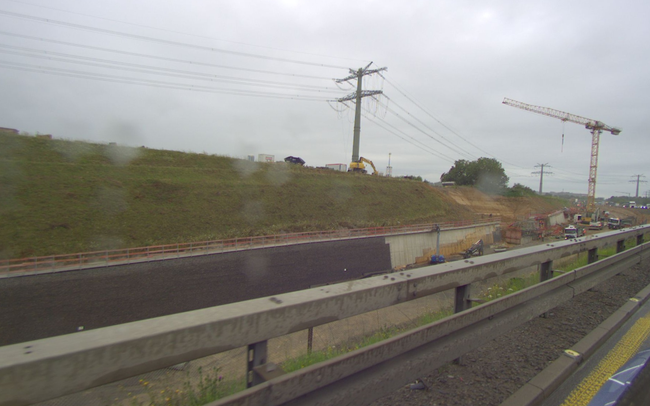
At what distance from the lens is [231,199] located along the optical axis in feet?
169

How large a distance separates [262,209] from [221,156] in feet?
56.4

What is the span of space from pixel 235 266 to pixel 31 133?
117ft

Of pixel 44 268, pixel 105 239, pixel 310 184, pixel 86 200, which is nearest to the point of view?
pixel 44 268

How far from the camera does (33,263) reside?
101 feet

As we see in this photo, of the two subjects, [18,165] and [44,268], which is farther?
[18,165]

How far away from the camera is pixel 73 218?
38445mm

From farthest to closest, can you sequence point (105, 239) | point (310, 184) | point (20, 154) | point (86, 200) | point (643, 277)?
1. point (310, 184)
2. point (20, 154)
3. point (86, 200)
4. point (105, 239)
5. point (643, 277)

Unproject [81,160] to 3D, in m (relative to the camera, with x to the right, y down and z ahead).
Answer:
(-33.01, -5.59, 49.55)

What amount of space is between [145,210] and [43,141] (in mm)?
20283

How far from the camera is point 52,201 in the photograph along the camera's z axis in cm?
3940

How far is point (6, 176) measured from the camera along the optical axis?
1565 inches

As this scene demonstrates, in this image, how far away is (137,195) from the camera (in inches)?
1771

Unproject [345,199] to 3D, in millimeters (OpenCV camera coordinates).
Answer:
(3708, -530, 64662)

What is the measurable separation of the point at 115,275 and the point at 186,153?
98.3ft

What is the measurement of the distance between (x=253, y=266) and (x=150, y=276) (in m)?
11.2

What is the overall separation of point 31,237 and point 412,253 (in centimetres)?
5141

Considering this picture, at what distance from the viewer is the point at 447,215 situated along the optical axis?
78.6 meters

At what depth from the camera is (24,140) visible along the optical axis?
160 feet

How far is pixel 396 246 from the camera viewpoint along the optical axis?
2365 inches

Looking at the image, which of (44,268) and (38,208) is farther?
(38,208)

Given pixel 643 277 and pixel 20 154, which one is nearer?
pixel 643 277

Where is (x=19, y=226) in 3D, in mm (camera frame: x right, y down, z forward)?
(-29403, 2235, 35374)
